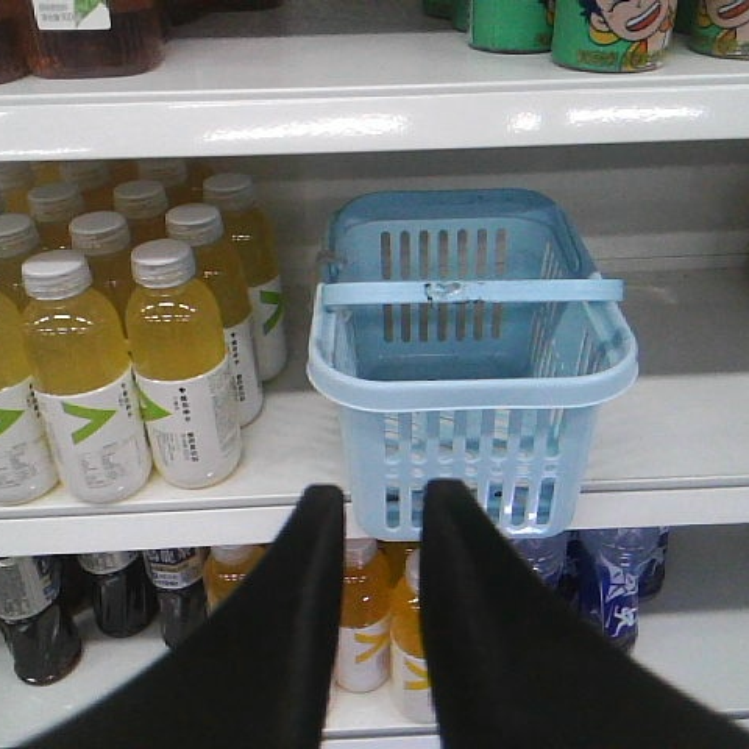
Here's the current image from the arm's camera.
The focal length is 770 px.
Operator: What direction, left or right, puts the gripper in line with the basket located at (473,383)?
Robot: right
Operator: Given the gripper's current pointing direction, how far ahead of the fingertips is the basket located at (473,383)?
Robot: 29.1 cm
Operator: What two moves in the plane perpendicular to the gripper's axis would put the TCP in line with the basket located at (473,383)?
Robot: right by 5.5 cm, down by 10.7 cm
